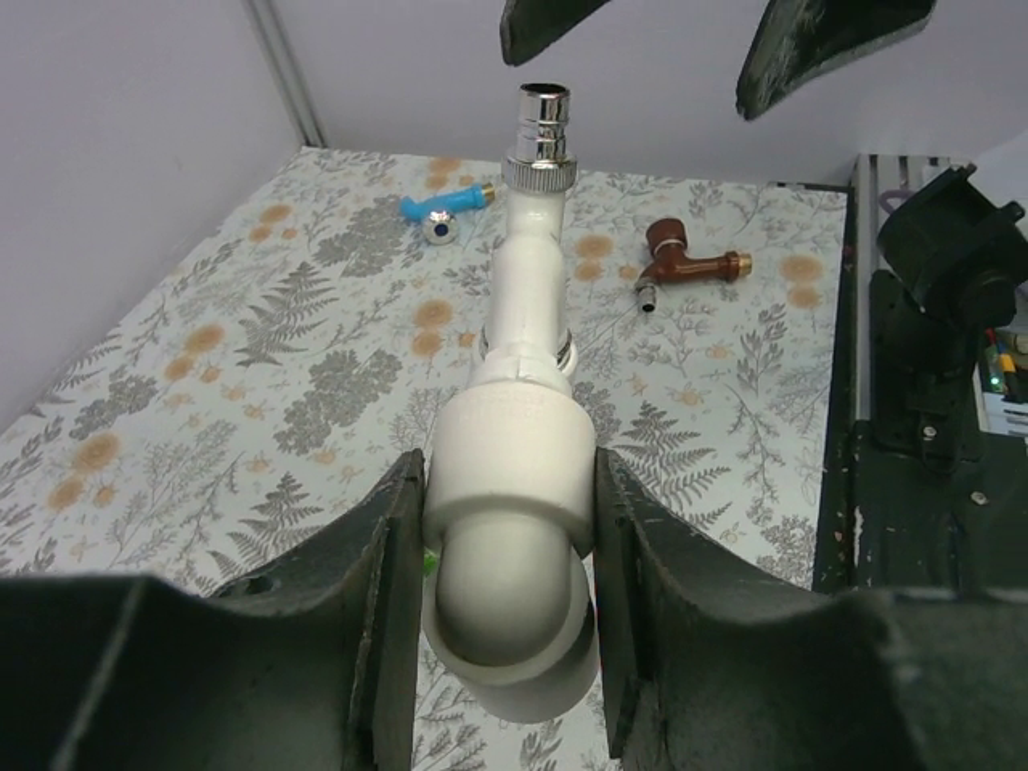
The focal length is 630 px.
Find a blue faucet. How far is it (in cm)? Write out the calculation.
Pixel: (476, 196)
Endpoints: (400, 211), (493, 194)
Apparent span = √((493 - 400)² + (211 - 194)²) = 95 px
True span ≈ 10.8 cm
Distance from the camera = focal length × true span / apparent span = 630 × 10.8 / 95 = 71.6 cm
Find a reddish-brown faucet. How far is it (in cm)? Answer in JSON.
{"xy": [672, 265], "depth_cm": 58.6}
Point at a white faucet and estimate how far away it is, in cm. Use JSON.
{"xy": [508, 622], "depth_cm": 11.1}
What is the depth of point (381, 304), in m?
0.636
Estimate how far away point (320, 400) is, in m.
0.561
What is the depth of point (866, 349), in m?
0.518
